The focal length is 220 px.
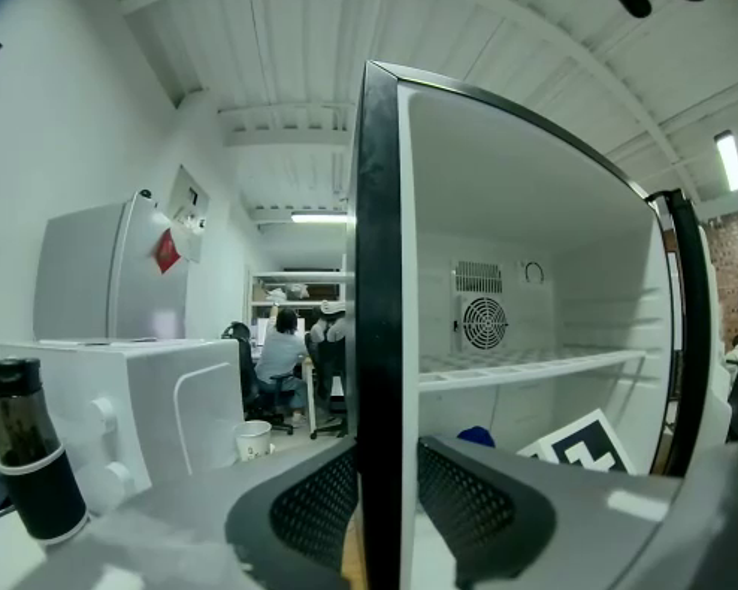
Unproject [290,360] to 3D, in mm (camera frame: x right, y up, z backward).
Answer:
(-852, -693, -2305)

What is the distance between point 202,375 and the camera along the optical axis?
0.980 ft

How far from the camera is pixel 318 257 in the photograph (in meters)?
3.96

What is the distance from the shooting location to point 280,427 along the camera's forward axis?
208.5cm

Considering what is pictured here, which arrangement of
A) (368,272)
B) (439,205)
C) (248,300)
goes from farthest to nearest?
(248,300)
(439,205)
(368,272)

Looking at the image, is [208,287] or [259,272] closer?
[208,287]

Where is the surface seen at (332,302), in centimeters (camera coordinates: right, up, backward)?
(-29.5, -5.8, -181.4)

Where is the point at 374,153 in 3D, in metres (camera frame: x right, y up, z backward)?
(0.002, 0.075, -0.112)

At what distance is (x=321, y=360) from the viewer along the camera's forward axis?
1784 millimetres

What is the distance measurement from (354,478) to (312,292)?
3.83 metres

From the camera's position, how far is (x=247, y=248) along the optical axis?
10.587ft

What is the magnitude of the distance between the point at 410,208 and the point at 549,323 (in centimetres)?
40.0

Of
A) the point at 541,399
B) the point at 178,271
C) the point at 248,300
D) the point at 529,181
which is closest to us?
the point at 529,181

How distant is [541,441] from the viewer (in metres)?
0.11

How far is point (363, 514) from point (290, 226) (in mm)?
4222

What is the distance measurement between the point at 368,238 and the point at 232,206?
3291 mm

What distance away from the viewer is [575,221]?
0.816 ft

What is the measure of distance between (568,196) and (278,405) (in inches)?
104.60

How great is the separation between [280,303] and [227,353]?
3.12 metres

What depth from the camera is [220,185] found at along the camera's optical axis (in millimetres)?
1921

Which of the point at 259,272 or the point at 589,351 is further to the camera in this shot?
the point at 259,272

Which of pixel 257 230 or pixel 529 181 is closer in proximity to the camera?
pixel 529 181

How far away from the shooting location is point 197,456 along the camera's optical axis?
0.24 metres
